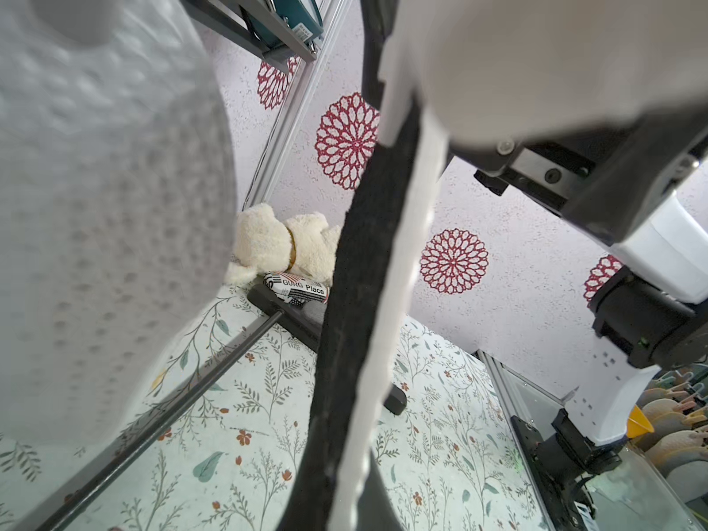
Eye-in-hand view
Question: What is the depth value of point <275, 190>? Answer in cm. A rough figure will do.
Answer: 80 centimeters

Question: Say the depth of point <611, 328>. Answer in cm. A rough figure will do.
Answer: 42 centimeters

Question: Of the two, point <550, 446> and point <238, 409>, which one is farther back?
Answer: Point <550, 446>

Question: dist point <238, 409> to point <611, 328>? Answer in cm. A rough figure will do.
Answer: 50 centimeters

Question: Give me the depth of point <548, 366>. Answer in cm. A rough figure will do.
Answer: 88 centimeters

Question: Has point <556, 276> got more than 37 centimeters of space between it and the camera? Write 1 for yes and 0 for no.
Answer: 1

